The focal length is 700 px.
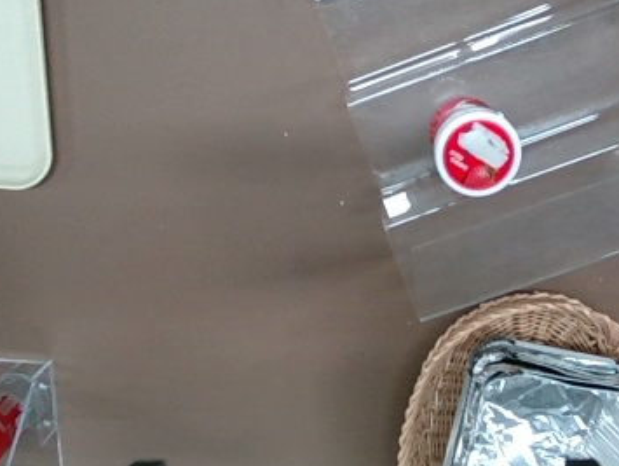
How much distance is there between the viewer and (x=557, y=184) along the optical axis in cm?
56.7

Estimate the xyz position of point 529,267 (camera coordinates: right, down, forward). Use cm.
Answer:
(16.4, 2.6, 50.2)

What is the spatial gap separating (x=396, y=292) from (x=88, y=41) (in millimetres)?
328

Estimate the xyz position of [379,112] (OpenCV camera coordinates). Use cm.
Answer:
(5.7, -9.9, 56.6)

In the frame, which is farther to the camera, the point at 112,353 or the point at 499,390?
the point at 112,353

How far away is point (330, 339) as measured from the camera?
646 millimetres

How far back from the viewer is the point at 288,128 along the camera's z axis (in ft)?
1.933

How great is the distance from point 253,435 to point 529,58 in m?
0.432

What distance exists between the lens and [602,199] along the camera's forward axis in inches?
19.12

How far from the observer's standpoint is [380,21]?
21.62 inches

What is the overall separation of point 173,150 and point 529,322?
1.132 feet

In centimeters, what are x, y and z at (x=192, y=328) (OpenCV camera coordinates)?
(-10.5, 8.8, 65.7)

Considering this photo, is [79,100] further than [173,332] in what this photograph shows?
No

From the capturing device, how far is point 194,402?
0.680 m

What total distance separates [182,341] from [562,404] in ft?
1.129

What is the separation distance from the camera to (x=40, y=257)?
64.9 cm

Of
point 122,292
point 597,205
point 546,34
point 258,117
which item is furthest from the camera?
point 122,292

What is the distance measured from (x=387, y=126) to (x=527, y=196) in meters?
0.133

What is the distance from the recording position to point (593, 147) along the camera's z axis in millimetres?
557

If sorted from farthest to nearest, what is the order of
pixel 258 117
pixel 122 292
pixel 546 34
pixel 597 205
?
1. pixel 122 292
2. pixel 258 117
3. pixel 546 34
4. pixel 597 205

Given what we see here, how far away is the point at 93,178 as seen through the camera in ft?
2.033

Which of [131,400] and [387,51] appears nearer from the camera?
[387,51]

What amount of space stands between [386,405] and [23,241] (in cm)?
35.5
